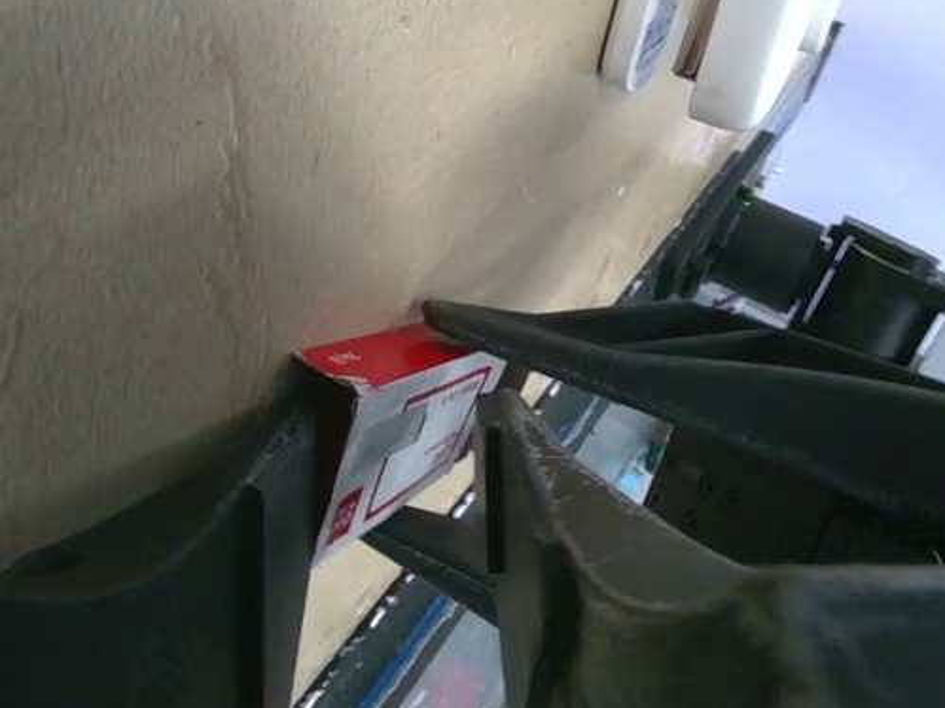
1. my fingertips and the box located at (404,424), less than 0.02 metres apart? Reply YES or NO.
YES.
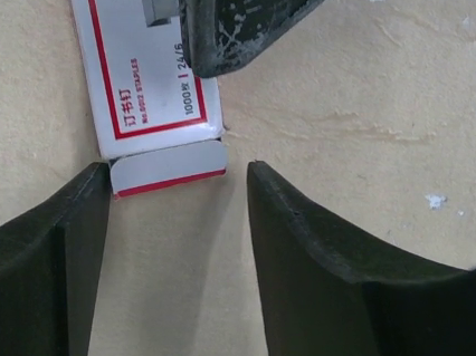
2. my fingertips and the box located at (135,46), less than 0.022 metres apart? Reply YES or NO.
NO.
